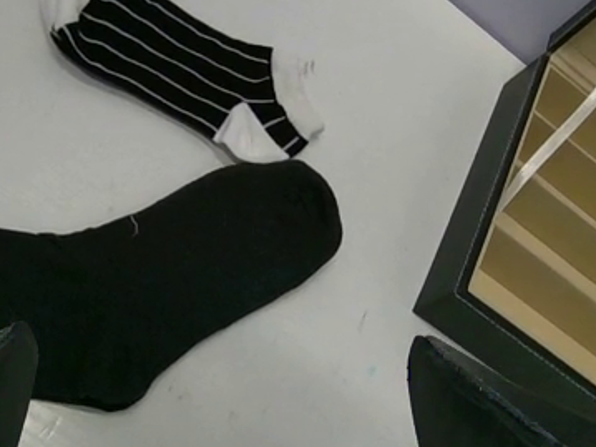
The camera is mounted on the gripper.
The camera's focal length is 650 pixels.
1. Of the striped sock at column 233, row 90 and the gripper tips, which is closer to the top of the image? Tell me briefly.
The striped sock at column 233, row 90 is closer to the top edge than the gripper tips.
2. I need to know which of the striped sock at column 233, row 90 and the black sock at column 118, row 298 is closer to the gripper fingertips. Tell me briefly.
Pretty sure it's the black sock.
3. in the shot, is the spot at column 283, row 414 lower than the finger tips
Yes.
